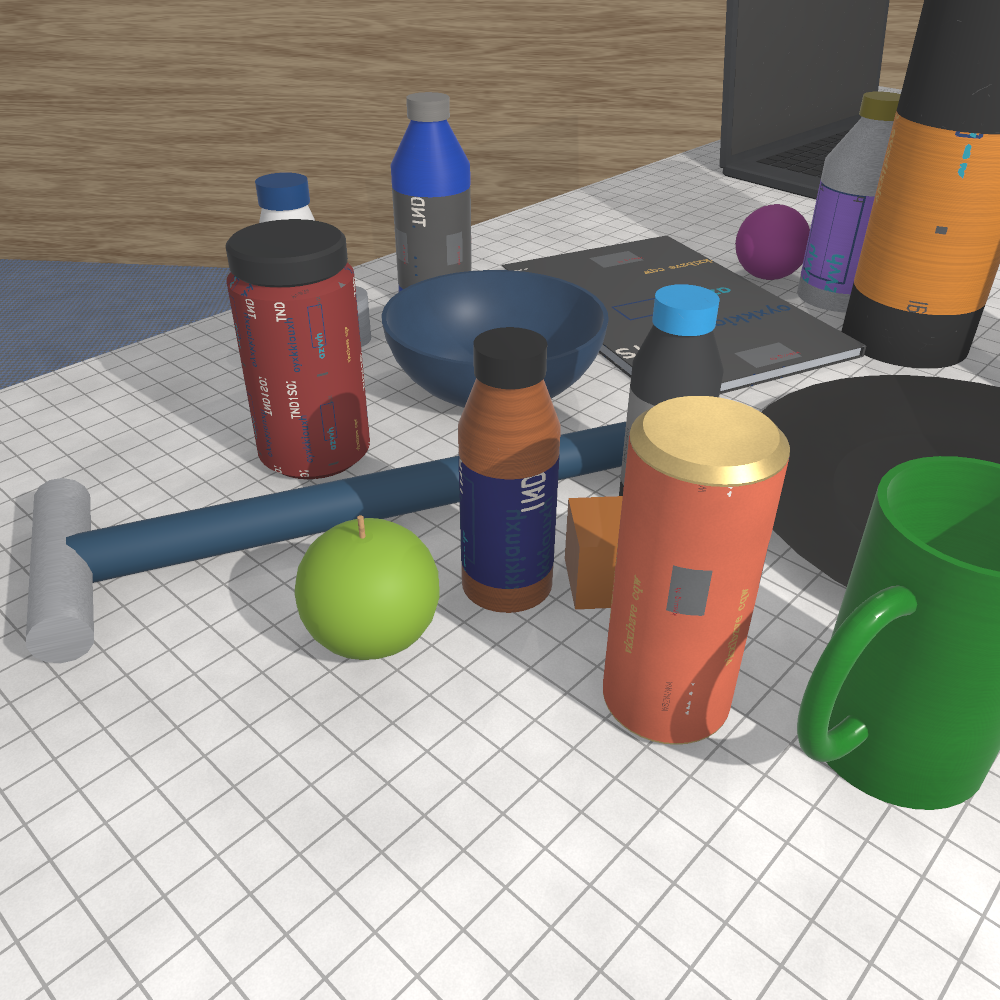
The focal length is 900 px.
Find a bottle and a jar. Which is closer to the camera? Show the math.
Bottle: pixel (508, 473), depth ≈ 37.4 cm
Jar: pixel (299, 345), depth ≈ 45.4 cm
Comparison: 37.4 < 45.4
Closer: bottle
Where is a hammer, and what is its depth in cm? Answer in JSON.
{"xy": [227, 531], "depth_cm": 43.9}
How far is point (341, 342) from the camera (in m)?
0.466
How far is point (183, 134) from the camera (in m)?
2.955
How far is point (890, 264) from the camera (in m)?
0.597
